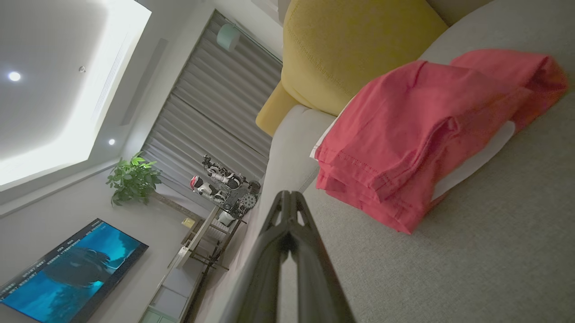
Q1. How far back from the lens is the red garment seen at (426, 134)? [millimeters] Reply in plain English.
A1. The camera is separated from the red garment seen at (426, 134) by 178 mm.

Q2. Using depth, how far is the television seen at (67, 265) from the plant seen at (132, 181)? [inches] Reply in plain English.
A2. The straight-line distance between the television seen at (67, 265) and the plant seen at (132, 181) is 53.0 in.

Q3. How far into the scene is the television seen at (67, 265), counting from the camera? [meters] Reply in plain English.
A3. The estimated depth of the television seen at (67, 265) from the camera is 2.107 m.

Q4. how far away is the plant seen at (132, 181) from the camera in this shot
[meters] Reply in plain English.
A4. Seen from the camera, the plant seen at (132, 181) lies at a depth of 3.171 m.

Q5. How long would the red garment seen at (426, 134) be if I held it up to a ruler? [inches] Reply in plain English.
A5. Judging from the image, the red garment seen at (426, 134) is about 8.7 in long.

